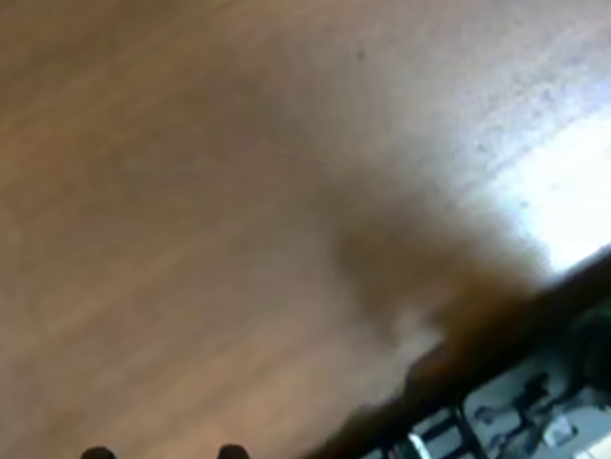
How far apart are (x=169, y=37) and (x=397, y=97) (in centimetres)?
12.9

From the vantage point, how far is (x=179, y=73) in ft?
1.122

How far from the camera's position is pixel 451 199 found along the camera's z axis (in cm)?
39.0

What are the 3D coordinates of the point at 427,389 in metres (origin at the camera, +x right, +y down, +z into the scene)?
(0.072, 0.097, 0.403)

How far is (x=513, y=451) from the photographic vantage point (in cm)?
39.1

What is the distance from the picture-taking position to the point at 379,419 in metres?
0.398

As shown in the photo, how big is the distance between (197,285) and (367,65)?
0.152 meters

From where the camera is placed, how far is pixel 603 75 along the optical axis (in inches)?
15.88

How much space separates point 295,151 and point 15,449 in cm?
23.1

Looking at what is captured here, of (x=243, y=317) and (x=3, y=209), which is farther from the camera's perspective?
(x=243, y=317)

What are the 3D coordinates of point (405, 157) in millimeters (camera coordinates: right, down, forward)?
(54, -40, 380)

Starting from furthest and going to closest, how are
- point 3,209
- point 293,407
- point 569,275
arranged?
point 569,275, point 293,407, point 3,209

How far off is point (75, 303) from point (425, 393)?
0.702 ft

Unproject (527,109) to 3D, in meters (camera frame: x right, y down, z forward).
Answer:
(0.123, -0.067, 0.394)

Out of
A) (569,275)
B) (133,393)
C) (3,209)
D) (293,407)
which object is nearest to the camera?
(3,209)

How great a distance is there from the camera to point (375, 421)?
0.397m

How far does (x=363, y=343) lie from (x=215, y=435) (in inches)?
4.02

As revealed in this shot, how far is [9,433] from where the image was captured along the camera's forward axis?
343 mm

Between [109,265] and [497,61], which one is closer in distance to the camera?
[109,265]

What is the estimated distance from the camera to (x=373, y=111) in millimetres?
372

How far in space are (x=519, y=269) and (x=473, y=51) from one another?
0.129m

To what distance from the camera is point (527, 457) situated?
393 millimetres

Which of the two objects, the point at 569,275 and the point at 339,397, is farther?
the point at 569,275
